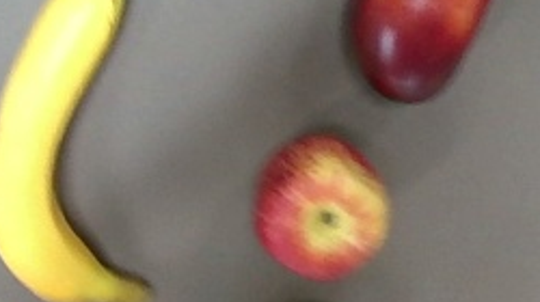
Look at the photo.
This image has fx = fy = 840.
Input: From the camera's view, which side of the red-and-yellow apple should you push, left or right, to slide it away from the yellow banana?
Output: left
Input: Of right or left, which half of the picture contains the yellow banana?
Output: left
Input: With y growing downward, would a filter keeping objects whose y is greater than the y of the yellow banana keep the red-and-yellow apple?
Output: yes
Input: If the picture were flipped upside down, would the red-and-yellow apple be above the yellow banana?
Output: yes
